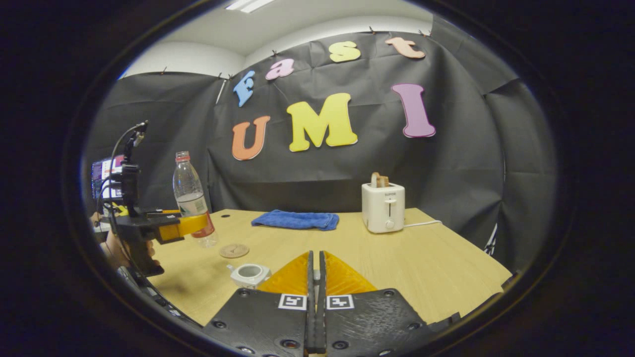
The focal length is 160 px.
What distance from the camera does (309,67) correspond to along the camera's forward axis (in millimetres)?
780

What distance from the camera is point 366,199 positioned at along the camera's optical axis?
0.522m

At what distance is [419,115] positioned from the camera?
51.4cm

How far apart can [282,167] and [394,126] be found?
1.986 ft

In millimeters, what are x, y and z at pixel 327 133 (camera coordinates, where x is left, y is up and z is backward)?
(-43, 276, -740)

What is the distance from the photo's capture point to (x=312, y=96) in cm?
76.1

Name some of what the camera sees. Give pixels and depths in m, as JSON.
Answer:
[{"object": "white teapot", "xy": [237, 272], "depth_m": 0.194}, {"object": "wooden table", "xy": [437, 258], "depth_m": 0.247}, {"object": "white toaster", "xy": [382, 207], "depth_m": 0.445}, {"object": "round coaster", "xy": [234, 250], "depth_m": 0.378}, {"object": "blue cloth", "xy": [296, 219], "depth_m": 0.638}]

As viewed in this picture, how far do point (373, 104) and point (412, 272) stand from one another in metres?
0.740

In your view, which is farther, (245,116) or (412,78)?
(245,116)

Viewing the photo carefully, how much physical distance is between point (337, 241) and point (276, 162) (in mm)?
590

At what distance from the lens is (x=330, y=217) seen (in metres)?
0.645

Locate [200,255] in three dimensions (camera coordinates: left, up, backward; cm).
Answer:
(34.7, -24.0, -31.9)

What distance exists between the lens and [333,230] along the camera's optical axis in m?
0.540

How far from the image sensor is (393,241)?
394 mm

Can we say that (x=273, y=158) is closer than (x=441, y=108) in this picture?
No

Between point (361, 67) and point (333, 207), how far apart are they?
0.901 metres

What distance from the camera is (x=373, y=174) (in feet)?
1.884
